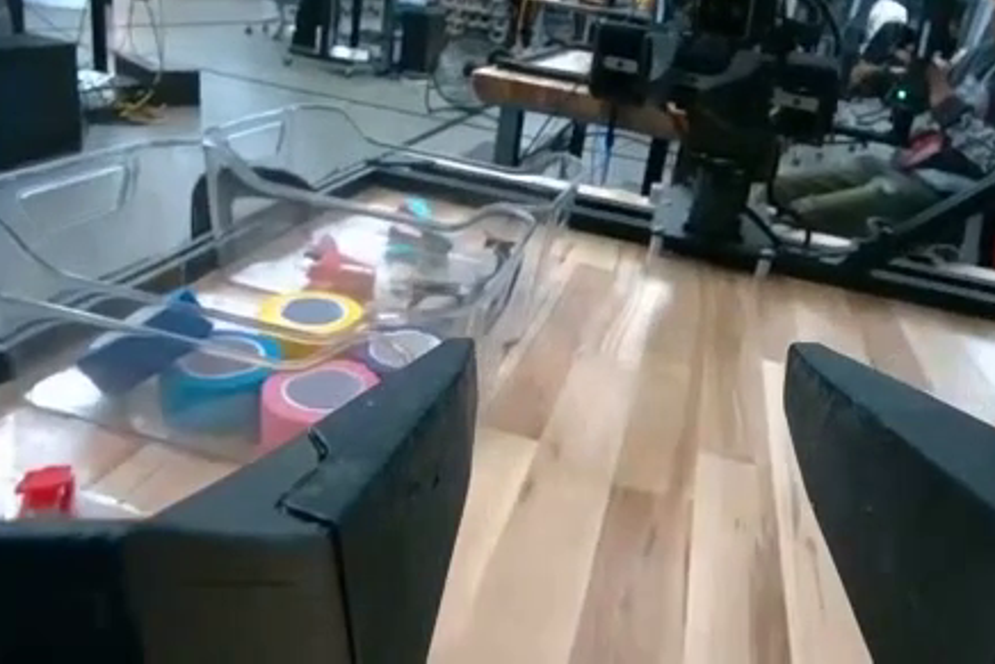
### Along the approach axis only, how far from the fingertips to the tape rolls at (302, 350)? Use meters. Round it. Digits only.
0.28

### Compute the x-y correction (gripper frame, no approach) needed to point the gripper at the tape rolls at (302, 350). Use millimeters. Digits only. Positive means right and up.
(-163, -137)

